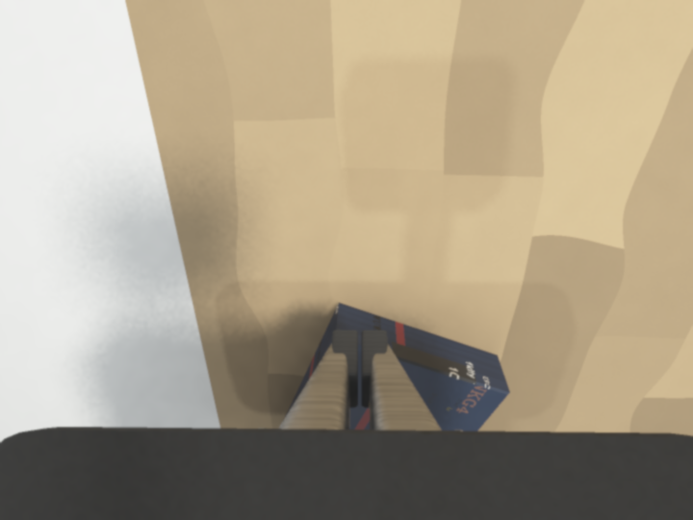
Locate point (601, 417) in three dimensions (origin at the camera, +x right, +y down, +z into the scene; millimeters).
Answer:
(117, 72, 212)

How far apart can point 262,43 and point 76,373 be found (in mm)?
171

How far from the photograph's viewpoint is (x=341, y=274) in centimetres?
17.7

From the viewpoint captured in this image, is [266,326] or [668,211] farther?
[266,326]

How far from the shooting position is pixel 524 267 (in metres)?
0.17

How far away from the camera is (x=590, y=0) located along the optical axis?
0.413ft

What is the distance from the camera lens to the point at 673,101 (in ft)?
0.45

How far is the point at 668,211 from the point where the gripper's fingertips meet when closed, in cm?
11.7

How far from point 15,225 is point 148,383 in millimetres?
88

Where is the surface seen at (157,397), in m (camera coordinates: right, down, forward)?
(-0.090, 0.065, 0.219)

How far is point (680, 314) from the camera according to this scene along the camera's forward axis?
179 mm

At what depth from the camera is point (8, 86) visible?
0.477 ft

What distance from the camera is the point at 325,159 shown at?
0.15 meters

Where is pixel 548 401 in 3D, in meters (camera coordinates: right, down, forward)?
(0.091, 0.064, 0.208)

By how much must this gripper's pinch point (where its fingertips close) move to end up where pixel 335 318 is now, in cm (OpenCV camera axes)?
(-0.8, -0.2, 4.6)

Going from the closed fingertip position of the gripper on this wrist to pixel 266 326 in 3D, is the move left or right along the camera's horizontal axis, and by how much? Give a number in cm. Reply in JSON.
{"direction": "left", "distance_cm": 3.7}

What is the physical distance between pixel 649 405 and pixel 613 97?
14.4cm

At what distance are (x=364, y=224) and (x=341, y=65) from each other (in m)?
0.05

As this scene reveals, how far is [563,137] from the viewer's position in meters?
0.15

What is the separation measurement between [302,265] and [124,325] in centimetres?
8.4

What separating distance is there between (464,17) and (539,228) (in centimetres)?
7.5

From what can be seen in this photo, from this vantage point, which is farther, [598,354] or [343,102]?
[598,354]

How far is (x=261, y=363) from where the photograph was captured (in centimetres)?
20.3
